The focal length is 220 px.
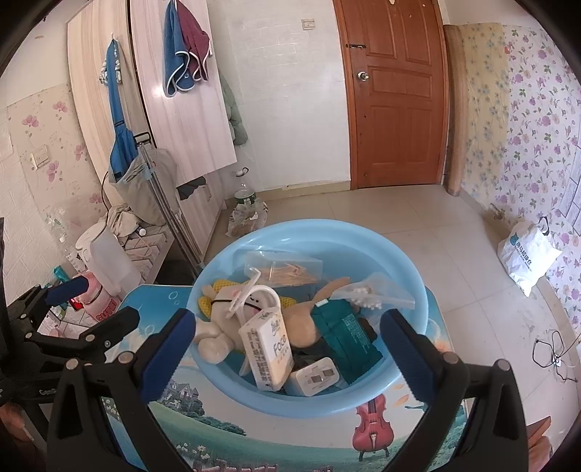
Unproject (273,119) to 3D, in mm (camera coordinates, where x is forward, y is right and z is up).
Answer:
(1321, -92, 837)

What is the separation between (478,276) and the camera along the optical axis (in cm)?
85.2

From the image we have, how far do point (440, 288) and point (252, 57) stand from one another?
1.685m

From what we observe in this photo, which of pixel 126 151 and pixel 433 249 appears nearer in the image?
pixel 126 151

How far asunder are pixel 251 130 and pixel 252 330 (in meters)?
1.481

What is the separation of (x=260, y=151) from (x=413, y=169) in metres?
1.227

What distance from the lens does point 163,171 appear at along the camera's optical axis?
743 millimetres

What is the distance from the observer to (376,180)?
1.630 metres

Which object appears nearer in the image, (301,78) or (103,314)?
(103,314)

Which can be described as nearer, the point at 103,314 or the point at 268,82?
the point at 103,314

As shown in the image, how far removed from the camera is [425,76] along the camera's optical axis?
1.037 meters

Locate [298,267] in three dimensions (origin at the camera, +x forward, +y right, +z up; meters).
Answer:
(0.279, 0.013, -0.029)

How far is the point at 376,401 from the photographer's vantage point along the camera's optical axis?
19.1 centimetres

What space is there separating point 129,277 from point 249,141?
1205 millimetres

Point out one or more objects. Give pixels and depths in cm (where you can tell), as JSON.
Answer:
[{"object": "white charger", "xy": [314, 378], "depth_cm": 16.6}, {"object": "white bag", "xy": [527, 254]}, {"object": "tissue pack", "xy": [269, 349], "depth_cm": 15.8}, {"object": "light blue basin", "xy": [399, 265], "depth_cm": 23.3}, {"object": "teal pouch", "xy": [345, 330], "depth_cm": 19.5}, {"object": "plush toy", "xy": [218, 338], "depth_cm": 17.9}]

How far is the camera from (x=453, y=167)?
4.453 feet

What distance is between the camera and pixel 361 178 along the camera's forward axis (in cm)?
162.3

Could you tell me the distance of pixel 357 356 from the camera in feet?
0.608
